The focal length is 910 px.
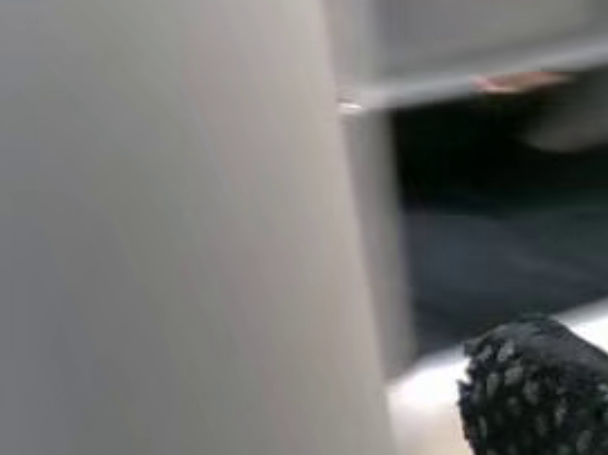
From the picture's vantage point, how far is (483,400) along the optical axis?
0.311 feet

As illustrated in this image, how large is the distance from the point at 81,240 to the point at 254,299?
12mm

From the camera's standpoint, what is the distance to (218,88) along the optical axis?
2.22 inches

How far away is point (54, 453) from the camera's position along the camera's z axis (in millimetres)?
55

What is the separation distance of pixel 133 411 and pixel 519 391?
0.05 metres

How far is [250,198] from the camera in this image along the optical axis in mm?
58

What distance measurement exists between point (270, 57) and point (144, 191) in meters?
0.01

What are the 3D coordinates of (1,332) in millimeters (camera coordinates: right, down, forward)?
(-18, 6, 53)

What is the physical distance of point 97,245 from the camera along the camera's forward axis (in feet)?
0.17

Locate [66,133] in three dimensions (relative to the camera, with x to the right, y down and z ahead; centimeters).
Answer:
(-1.4, -0.5, 5.2)

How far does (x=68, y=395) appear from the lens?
0.178 ft

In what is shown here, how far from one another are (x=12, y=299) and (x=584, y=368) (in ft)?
0.18

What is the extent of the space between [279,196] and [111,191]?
1.2 centimetres

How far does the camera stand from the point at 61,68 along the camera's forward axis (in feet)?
0.17

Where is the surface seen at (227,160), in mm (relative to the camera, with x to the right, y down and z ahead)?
(-5, -4, 57)

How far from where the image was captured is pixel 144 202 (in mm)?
54

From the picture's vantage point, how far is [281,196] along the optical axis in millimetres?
60
